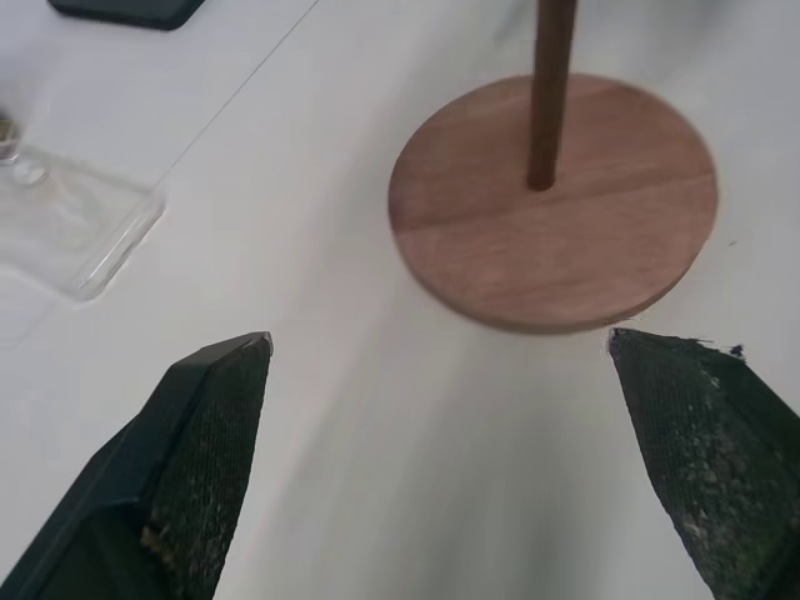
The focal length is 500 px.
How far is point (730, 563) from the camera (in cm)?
6.7
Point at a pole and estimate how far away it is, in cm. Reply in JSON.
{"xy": [545, 113], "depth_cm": 18.6}
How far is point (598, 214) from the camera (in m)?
0.209
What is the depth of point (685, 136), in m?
0.216
